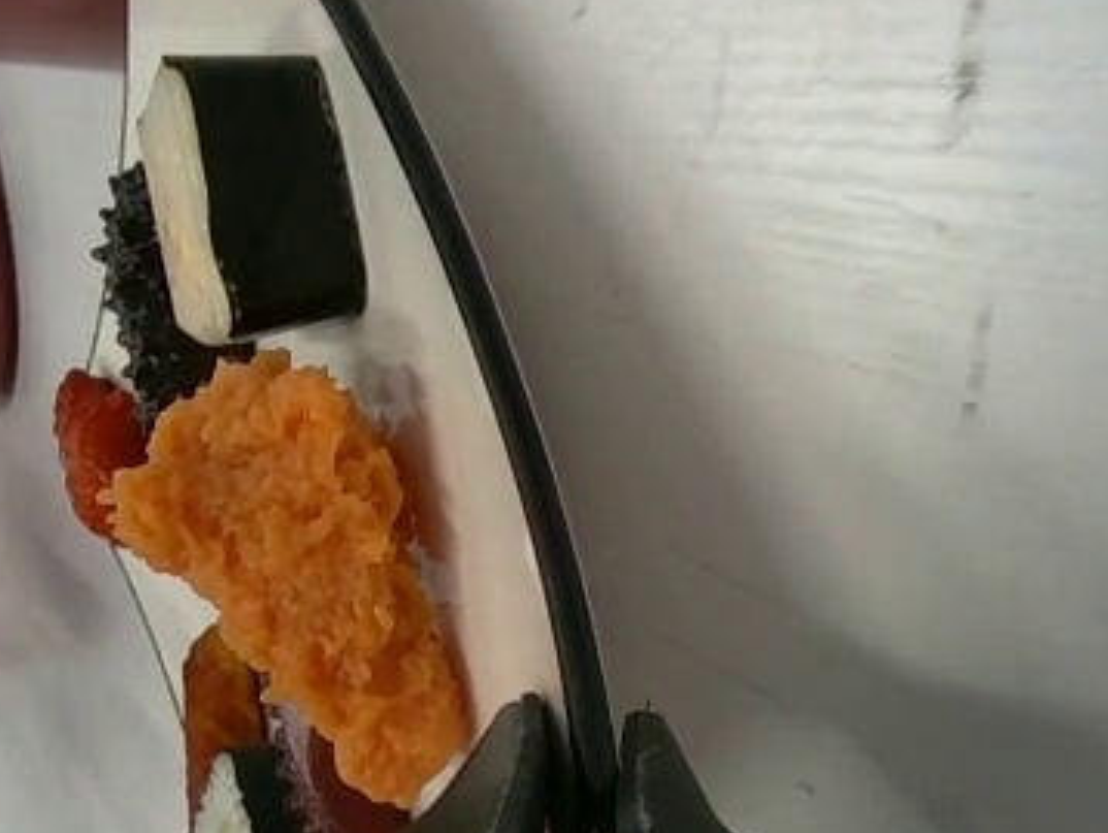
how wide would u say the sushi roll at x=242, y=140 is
Something like 3.1 centimeters.
